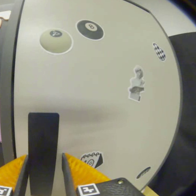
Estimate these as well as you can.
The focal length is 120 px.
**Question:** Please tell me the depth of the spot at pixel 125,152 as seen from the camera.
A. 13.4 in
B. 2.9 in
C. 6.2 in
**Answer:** C

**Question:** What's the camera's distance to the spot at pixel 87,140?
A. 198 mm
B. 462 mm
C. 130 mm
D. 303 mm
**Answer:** C

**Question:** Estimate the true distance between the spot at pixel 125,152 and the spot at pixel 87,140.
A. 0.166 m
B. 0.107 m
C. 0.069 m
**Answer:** C

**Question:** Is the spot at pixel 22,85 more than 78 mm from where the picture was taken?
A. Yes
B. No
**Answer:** A

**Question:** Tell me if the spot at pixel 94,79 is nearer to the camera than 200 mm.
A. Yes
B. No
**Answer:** A

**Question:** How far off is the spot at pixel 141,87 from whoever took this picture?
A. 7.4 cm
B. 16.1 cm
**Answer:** B

